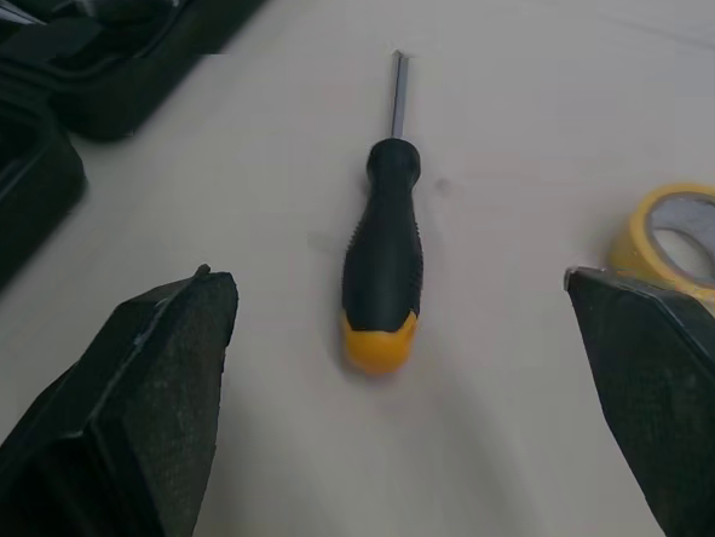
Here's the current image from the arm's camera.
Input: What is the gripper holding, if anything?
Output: The gripper is not holding anything.
Input: How far is the screwdriver seen at (x=382, y=265) from me, looking through this camera?
Output: Looks like 6.0 inches.
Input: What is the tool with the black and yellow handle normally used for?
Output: It is normally used for tightening and loosening screws.
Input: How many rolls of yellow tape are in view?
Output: One roll
